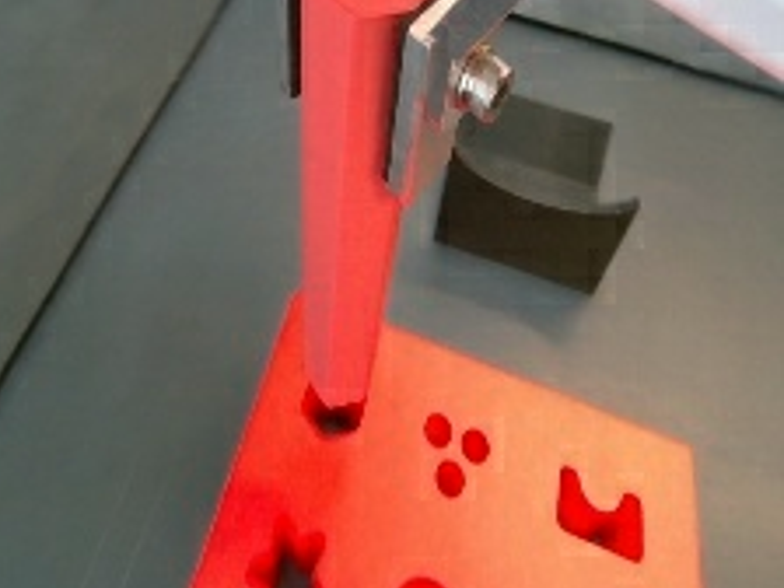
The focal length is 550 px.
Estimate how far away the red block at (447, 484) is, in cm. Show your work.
Real size ≈ 23.9 cm
Edges: (229, 484), (691, 484)
Size in the image = 691 - 229 = 462 px
Depth = focal length · real size / size in the image = 550 · 23.9 / 462 = 28.5 cm
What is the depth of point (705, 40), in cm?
49.3
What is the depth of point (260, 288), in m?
0.395
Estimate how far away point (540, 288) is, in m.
0.398
